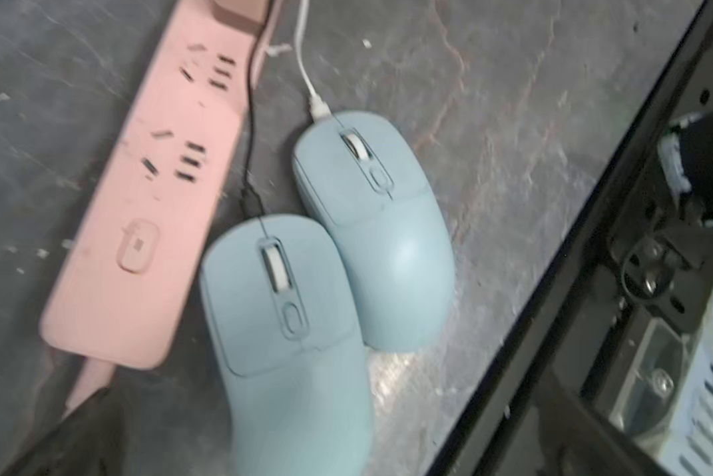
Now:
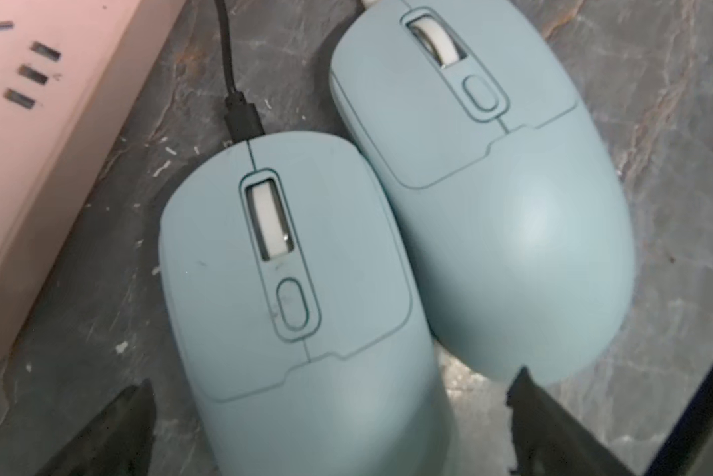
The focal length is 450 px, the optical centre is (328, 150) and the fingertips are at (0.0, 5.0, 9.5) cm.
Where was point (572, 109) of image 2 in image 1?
[426, 192]
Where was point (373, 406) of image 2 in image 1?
[335, 379]
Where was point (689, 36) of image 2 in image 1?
[491, 157]
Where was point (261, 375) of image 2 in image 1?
[271, 360]
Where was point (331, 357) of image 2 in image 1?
[314, 349]
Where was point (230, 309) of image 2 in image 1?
[252, 320]
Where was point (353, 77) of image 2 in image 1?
[309, 163]
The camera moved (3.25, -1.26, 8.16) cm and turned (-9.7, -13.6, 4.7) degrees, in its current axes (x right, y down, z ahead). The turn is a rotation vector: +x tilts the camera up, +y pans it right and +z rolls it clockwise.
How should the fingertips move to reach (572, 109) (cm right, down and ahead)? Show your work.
Match in image 1: (426, 192)
Lens distortion: small, but non-square pixels can throw off triangulation
Depth ~ 11.2 cm
Right of the camera = (x - centre x) * depth / focal length = (572 - 328) * 11.2 / 450 = 6.1 cm
Down from the camera = (y - centre y) * depth / focal length = (109 - 150) * 11.2 / 450 = -1.0 cm
From the fingertips = (right, down, depth) - fingertips = (6.1, -1.0, 11.2) - (0.0, 5.0, 9.5) = (6.1, -6.0, 1.7) cm
If I closed now, would that point be between the fingertips? no
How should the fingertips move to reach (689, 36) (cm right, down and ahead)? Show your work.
Match in image 1: (491, 157)
Lens distortion: small
Without the rotation = (491, 157) rotated by (9.7, 13.6, -4.7) degrees = (627, 56)
Disparity in x = 627 - 689 = -62 px
Pixels from centre = 627 - 328 = 299 px
Depth = (focal length * move right - pixels from centre * move ahead) / disparity = (450 * 3.25 - 299 * 8.16) / (-62) = (1462.5 - 2439.84) / (-62) = -977.34 / (-62) = 15.8 cm
Right of the camera ~ 12.7 cm
Down from the camera ~ -3.8 cm
From the fingertips = (right, down, depth) - fingertips = (12.7, -3.8, 15.8) - (0.0, 5.0, 9.5) = (12.7, -8.8, 6.3) cm
If I closed now, would that point be between the fingertips? no
